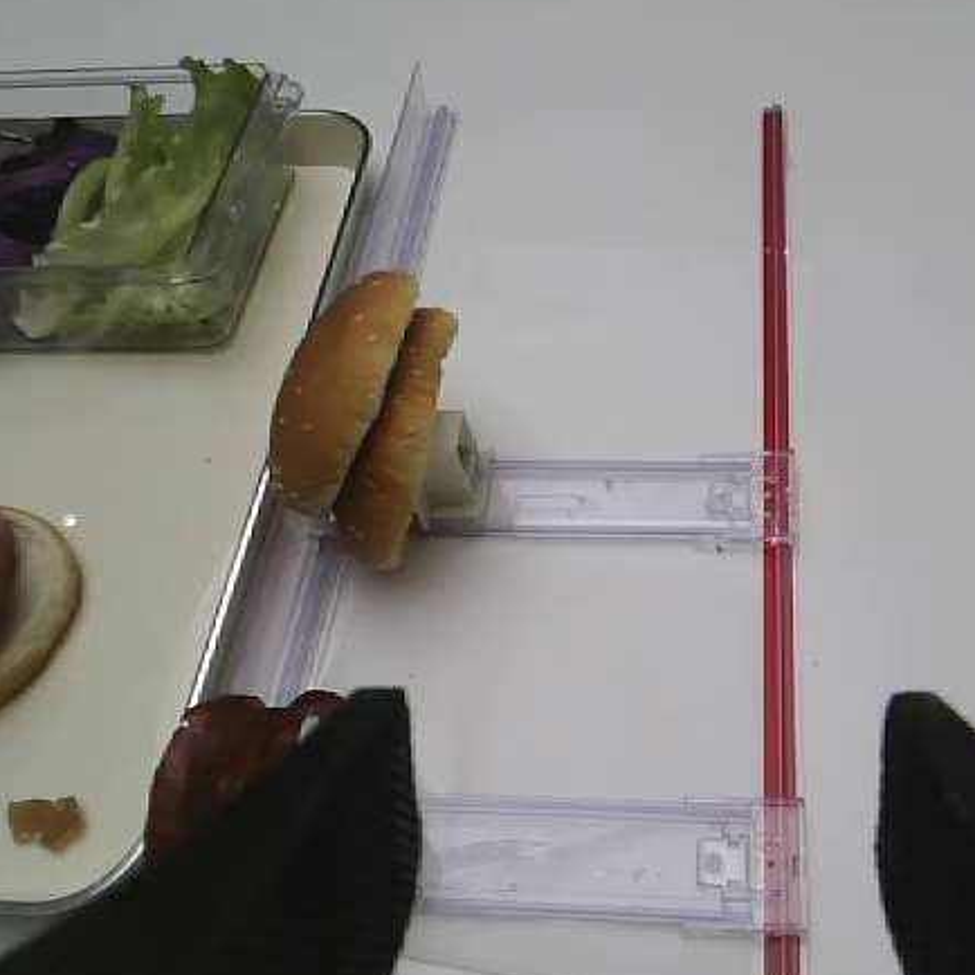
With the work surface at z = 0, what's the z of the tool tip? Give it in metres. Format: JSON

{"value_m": 0.22}

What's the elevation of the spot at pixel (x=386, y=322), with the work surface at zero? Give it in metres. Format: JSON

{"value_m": 0.09}

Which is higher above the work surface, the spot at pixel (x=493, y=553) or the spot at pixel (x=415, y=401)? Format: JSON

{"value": "spot at pixel (x=415, y=401)"}

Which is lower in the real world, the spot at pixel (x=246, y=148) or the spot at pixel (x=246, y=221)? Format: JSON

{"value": "spot at pixel (x=246, y=221)"}

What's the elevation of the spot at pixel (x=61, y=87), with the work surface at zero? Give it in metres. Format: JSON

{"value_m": 0.04}

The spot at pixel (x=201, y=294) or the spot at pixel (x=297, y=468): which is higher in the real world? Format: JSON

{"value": "spot at pixel (x=297, y=468)"}

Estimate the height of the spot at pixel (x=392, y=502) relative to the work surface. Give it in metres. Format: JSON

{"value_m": 0.05}

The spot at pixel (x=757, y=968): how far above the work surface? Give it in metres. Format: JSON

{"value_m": 0.00}

